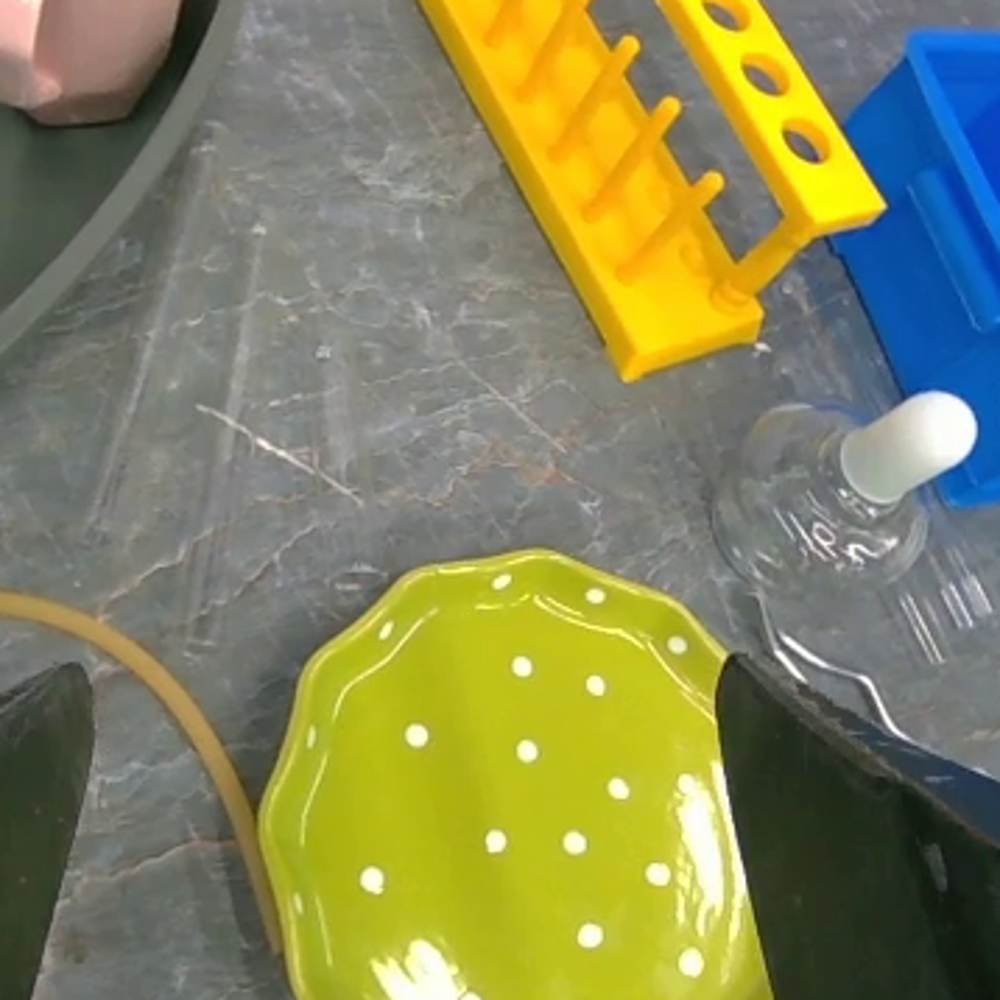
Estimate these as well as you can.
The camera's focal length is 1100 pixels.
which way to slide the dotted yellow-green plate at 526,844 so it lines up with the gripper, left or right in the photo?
left
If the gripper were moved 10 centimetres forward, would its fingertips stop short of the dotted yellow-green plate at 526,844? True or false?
false
